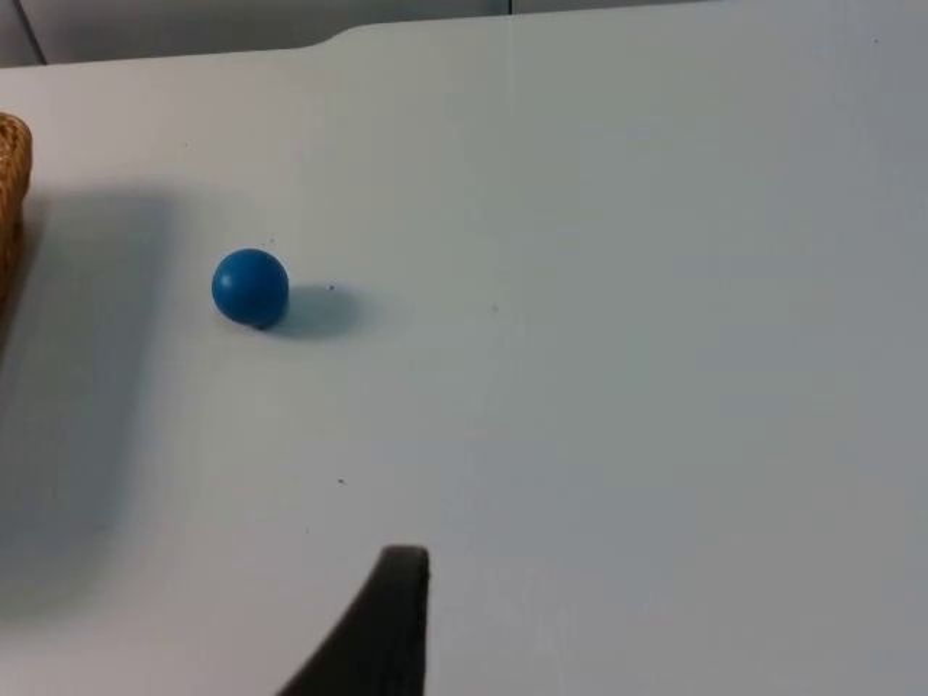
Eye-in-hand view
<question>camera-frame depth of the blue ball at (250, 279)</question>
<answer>I'd say 19 inches.</answer>
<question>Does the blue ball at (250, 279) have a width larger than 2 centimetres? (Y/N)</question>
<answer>Y.</answer>
